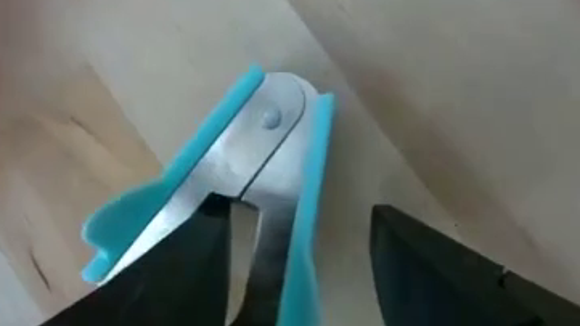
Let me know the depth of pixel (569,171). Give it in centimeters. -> 11.5
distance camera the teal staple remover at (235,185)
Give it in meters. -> 0.098
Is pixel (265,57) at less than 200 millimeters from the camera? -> Yes
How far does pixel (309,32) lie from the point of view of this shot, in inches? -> 4.5
